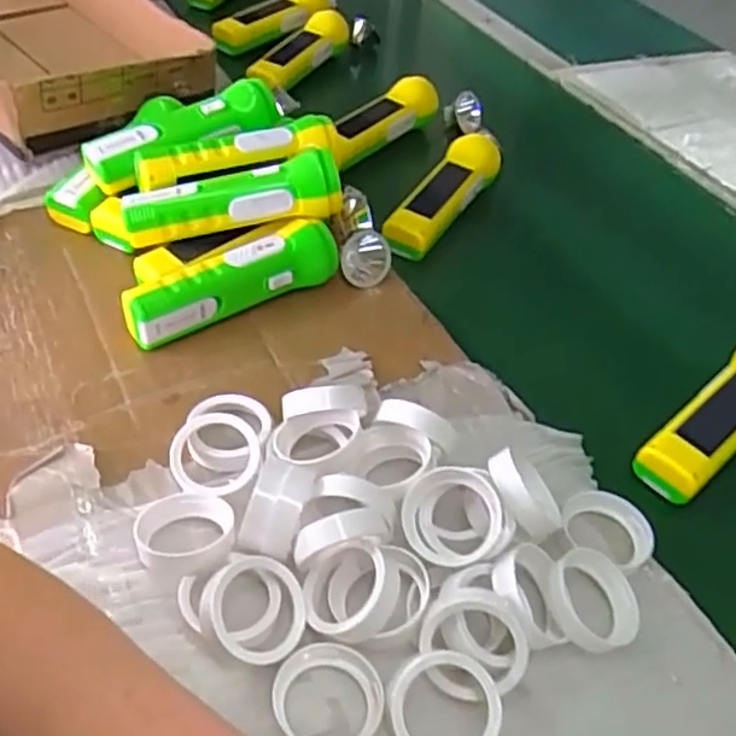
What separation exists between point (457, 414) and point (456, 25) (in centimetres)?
61.5

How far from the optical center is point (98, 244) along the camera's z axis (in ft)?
1.922

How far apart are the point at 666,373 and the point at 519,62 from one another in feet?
1.338

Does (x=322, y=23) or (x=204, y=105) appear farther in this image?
(x=322, y=23)

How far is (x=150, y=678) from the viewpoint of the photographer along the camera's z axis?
0.282 m

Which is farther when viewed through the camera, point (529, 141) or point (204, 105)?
point (529, 141)

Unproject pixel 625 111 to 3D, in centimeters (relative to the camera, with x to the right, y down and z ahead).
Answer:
(25.3, -25.2, 74.8)

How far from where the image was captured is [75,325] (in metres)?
0.520

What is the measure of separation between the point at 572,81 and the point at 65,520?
0.674m

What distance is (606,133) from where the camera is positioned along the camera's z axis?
0.751 metres

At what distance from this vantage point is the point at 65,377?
49.3 centimetres

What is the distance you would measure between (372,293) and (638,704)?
0.331 meters

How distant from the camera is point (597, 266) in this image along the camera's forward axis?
2.402 feet

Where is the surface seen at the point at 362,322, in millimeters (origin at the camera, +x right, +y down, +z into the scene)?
(-4, -33, 547)

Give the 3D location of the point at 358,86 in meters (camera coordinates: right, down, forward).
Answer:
(-0.011, -0.319, 0.853)

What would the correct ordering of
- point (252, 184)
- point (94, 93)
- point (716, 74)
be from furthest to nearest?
point (716, 74)
point (94, 93)
point (252, 184)

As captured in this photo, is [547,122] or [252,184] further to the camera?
[547,122]

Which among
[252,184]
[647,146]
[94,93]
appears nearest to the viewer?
[252,184]

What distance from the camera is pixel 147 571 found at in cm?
39.1

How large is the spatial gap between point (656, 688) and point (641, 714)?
0.64 inches

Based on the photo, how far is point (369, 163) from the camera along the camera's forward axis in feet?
2.294

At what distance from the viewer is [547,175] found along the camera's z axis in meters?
0.757

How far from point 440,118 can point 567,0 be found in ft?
1.132
